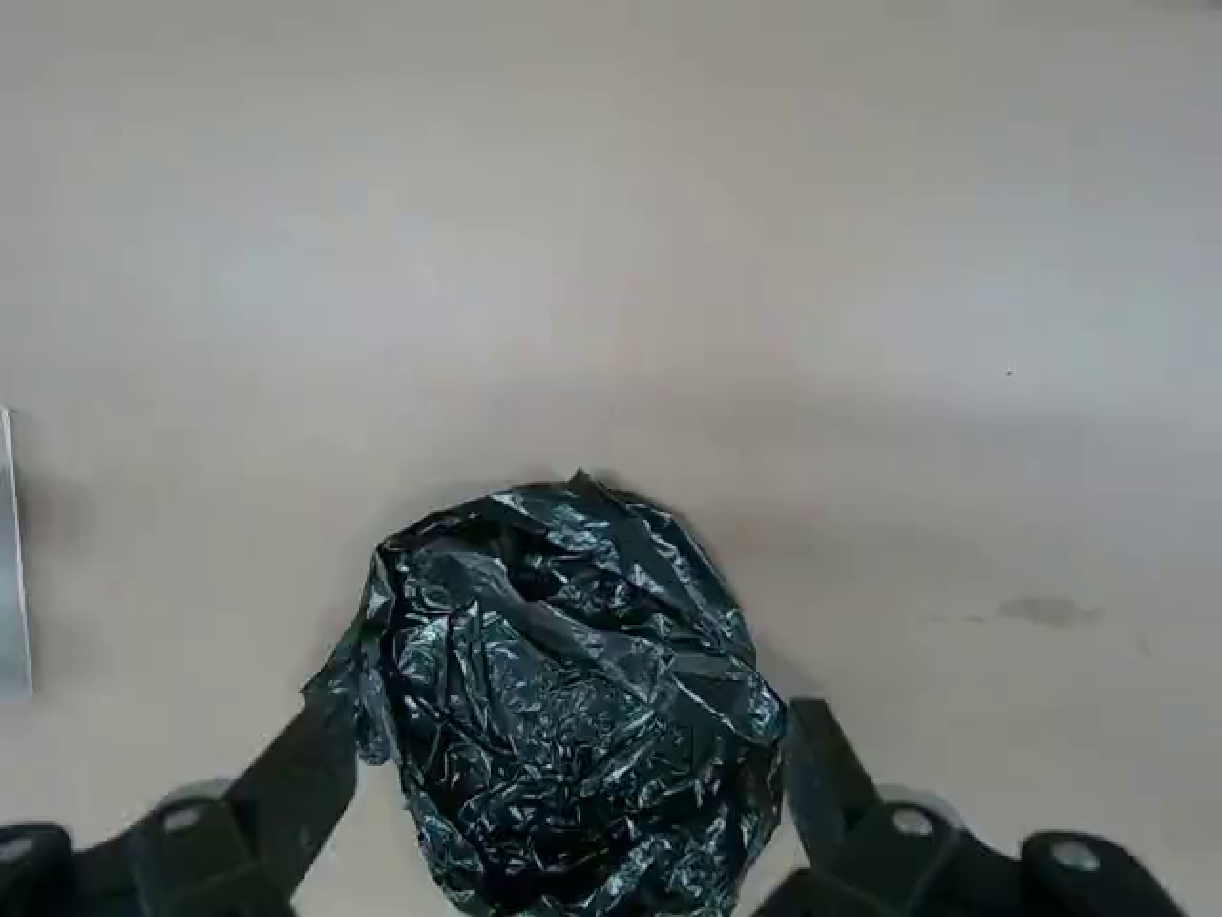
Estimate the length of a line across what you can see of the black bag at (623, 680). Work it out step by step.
Physical size ≈ 30.2 cm
Opposite edges: (416, 824), (736, 602)
Size in pixels = sqrt((736 - 416)^2 + (824 - 602)^2) = 389 px
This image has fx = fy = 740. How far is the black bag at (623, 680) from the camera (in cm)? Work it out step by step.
Distance from the camera = focal length * physical size / size in pixels = 740 * 30.2 / 389 = 57.4 cm
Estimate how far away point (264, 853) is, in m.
0.111
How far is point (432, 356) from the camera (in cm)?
54.7
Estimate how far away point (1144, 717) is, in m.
0.599
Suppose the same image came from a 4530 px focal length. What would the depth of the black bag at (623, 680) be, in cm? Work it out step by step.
Distance from the camera = focal length * physical size / size in pixels = 4530 * 30.2 / 389 = 351.7 cm
